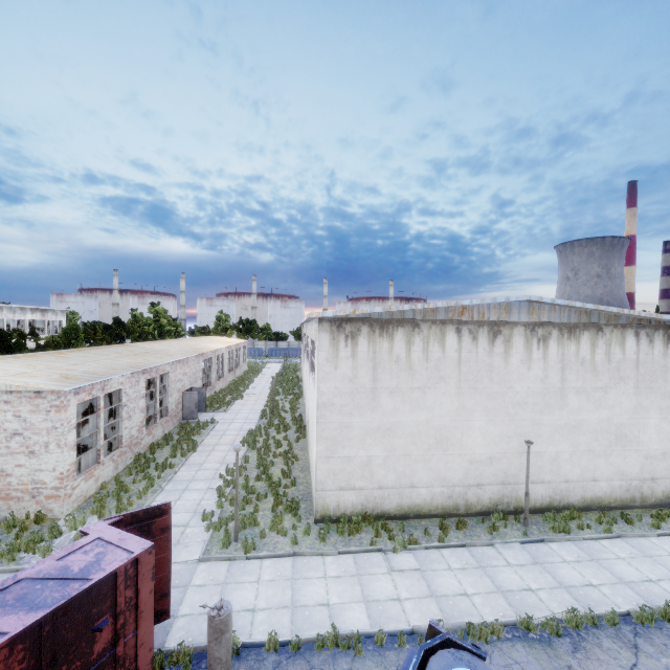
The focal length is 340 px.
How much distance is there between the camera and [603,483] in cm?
1430

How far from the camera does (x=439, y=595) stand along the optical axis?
378 inches

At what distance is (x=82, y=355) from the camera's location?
20844 mm

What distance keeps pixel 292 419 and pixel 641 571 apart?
2105 centimetres

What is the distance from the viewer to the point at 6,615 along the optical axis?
200 inches

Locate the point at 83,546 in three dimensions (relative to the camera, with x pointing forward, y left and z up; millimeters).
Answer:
(6695, 5032, -4237)

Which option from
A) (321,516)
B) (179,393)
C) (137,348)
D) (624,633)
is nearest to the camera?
(624,633)

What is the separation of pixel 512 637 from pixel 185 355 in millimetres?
26263

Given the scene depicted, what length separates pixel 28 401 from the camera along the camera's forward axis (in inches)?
505

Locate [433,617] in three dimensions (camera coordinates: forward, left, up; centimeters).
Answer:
(886, -262, -746)

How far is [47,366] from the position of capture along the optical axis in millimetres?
16281

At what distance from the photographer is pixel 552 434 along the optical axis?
1398 centimetres

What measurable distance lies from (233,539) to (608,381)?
1622 centimetres

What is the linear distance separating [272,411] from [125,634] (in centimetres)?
2239

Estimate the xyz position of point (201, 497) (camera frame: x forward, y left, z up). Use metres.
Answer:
(14.76, 5.88, -7.17)

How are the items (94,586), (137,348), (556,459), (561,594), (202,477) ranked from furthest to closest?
1. (137,348)
2. (202,477)
3. (556,459)
4. (561,594)
5. (94,586)

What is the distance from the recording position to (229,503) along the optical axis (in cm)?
1412

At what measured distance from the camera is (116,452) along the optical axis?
16.9 metres

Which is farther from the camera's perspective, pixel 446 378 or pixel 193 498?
pixel 193 498

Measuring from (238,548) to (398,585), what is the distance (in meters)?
5.42

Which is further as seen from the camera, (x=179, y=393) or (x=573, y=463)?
(x=179, y=393)

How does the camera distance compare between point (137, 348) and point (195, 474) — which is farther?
point (137, 348)

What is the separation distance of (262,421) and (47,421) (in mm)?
15304
